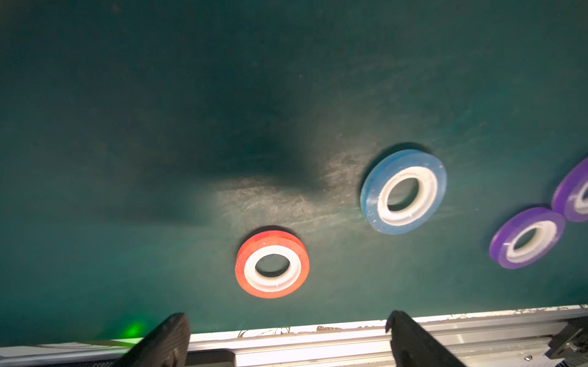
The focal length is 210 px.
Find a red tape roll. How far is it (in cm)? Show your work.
Position in the image: (268, 242)
Endpoints: (236, 264), (309, 264)
Apparent size = 309 - 236 = 73 px
True size ~ 5.2 cm
Distance = focal length * true size / apparent size = 210 * 5.2 / 73 = 15.0 cm
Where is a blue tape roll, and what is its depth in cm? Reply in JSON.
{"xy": [409, 163], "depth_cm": 12.4}
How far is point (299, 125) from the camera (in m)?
0.111
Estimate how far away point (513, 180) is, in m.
0.148
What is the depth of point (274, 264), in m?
0.154
